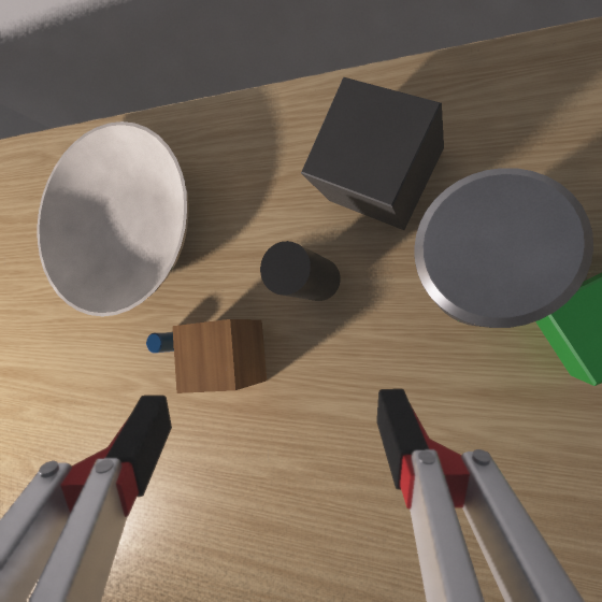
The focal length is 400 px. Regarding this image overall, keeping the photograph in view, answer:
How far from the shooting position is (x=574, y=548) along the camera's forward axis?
0.25 meters

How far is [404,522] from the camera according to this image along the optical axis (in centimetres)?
28.3

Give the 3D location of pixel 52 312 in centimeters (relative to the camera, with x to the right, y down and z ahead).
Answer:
(-26.1, 1.2, 41.9)

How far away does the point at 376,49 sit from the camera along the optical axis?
79.8 centimetres

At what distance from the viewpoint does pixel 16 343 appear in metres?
0.44

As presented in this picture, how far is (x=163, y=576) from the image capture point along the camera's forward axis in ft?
1.16

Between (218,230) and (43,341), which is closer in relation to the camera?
(218,230)

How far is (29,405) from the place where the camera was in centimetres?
42.3

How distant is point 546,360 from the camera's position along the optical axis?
257mm

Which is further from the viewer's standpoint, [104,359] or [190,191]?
[104,359]

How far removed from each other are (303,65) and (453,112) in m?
0.68

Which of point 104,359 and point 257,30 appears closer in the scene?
point 104,359

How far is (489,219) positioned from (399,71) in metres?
0.20

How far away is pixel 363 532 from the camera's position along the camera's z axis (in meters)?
0.29

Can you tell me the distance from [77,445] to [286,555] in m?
0.23

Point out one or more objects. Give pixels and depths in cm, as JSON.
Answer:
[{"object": "cylinder", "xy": [299, 272], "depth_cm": 24.7}, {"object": "can", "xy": [503, 247], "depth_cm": 15.9}, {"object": "bowl", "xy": [112, 218], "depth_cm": 39.1}, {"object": "block", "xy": [218, 355], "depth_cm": 28.6}]

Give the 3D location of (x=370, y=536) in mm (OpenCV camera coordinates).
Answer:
(51, 172, 291)

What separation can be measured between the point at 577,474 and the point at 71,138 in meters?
0.53
